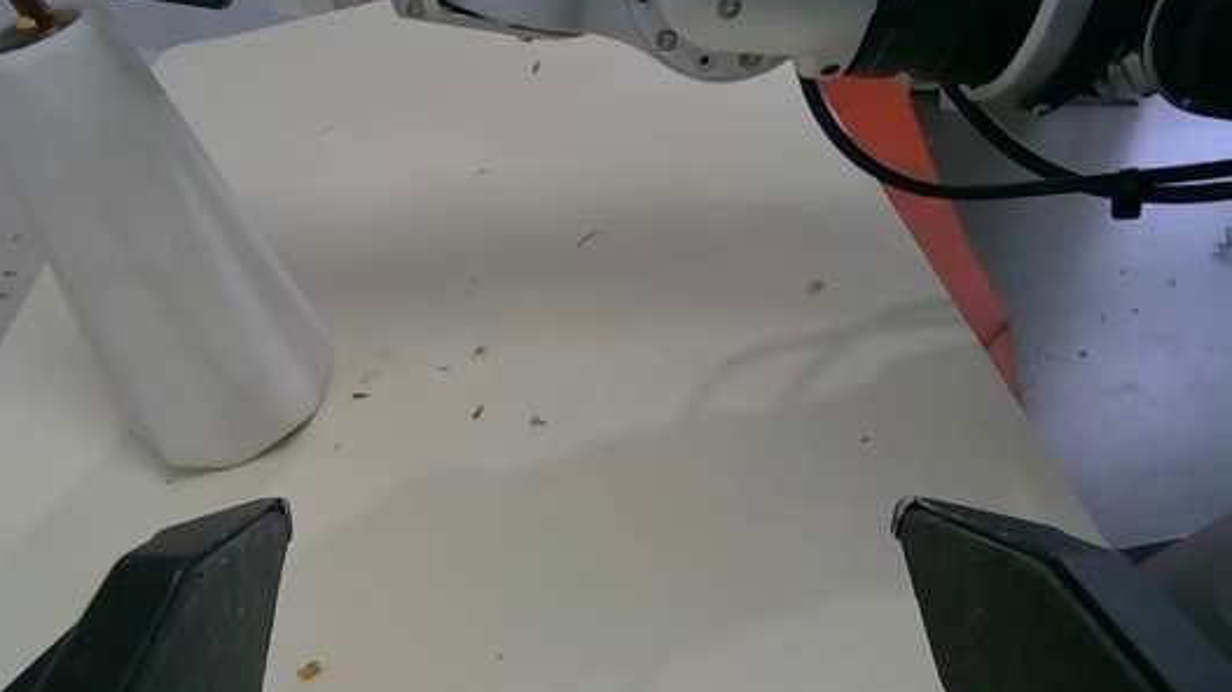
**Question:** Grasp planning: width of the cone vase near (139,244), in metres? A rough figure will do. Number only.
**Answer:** 0.06

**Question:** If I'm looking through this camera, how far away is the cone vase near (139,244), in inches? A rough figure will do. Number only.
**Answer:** 11

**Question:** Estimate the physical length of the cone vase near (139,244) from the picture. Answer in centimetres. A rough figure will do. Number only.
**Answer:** 14

